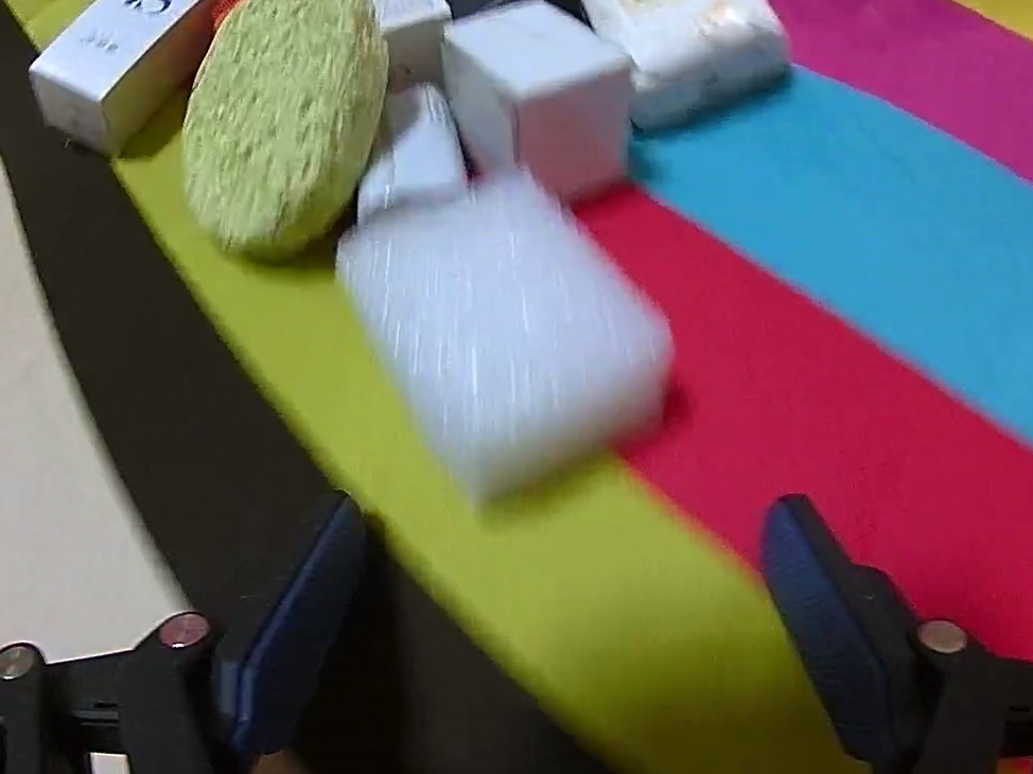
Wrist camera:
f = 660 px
Operator: Reading the image from its top edge downward, does the white tissue pack come before the white foam block at x=508, y=323?
Robot: Yes.
Operator: Sweeping your gaze from the left side of the picture, which of the white tissue pack or the white foam block at x=508, y=323 would you notice later?
Robot: The white tissue pack.
Operator: Suppose the white tissue pack moved straight down the image without any sideways drift. Would it end up in the right half of the frame?
Robot: Yes.
Operator: Sweeping your gaze up the frame from its lower edge, which would you notice first, the white foam block at x=508, y=323 or the white tissue pack?
Robot: The white foam block.
